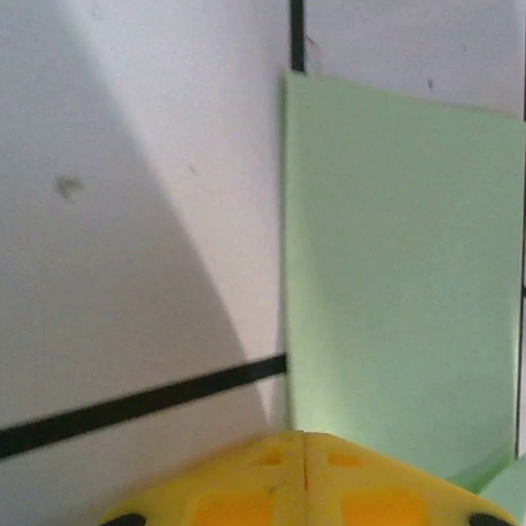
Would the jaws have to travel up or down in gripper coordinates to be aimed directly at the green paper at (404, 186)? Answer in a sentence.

For pointing at the green paper at (404, 186), the required vertical shift in the tool frame is up.

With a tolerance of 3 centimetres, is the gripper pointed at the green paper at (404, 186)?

no

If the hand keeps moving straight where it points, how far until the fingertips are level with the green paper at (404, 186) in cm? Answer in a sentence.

The forward offset of the green paper at (404, 186) from the gripper's fingertips along the gripper's pointing direction is 4.5 centimetres.

